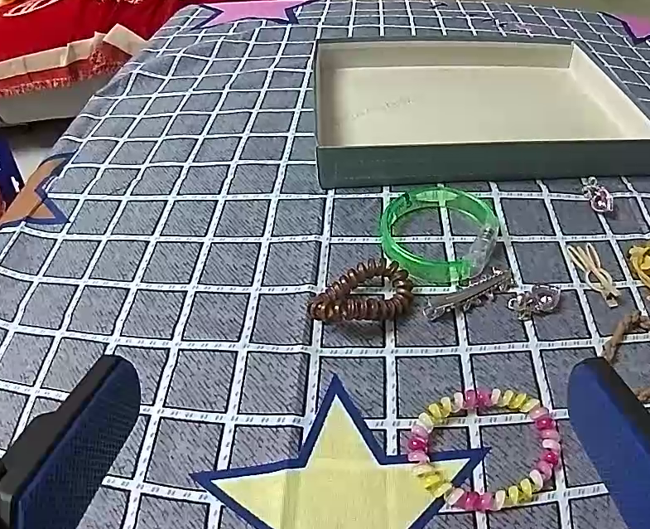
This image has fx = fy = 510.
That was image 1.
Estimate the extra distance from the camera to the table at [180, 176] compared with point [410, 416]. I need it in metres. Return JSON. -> {"estimate_m": 0.15}
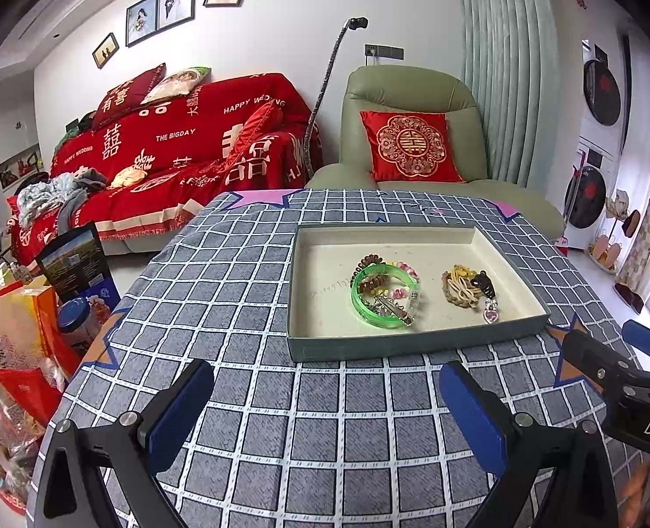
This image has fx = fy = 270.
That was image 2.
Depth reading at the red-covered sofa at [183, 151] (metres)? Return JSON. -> {"estimate_m": 1.41}
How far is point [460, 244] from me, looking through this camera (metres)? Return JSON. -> {"estimate_m": 0.40}
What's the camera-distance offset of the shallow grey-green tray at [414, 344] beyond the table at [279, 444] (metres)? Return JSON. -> {"estimate_m": 0.06}
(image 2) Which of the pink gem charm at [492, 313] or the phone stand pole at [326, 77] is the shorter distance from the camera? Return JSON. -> {"estimate": "pink gem charm"}
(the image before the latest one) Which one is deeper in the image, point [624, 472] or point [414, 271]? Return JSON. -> {"estimate": "point [414, 271]"}
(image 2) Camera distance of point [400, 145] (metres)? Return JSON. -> {"estimate_m": 1.04}
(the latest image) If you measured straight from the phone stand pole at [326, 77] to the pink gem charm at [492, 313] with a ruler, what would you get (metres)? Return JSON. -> {"estimate_m": 0.87}
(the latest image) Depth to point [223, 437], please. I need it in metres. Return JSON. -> {"estimate_m": 0.17}
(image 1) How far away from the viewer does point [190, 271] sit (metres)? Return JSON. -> {"estimate_m": 0.31}
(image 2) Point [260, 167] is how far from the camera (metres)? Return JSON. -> {"estimate_m": 0.93}
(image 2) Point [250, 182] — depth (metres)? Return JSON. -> {"estimate_m": 0.95}
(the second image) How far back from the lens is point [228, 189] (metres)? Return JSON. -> {"estimate_m": 0.97}
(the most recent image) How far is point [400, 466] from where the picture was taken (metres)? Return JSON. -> {"estimate_m": 0.15}
